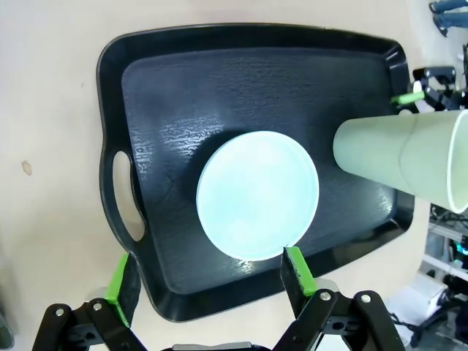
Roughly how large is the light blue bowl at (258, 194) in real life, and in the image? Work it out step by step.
Physical size ≈ 11.3 cm
Opposite edges: (257, 131), (257, 260)
Size in the image = 260 − 131 = 129 px
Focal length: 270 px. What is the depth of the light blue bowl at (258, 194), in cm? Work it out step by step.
Depth = focal length × physical size / size in the image = 270 × 11.3 / 129 = 23.7 cm
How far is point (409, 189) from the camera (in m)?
0.202
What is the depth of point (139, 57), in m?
0.219
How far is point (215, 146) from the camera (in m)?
0.259
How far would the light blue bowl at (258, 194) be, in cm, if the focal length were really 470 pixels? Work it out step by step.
Depth = focal length × physical size / size in the image = 470 × 11.3 / 129 = 41.2 cm
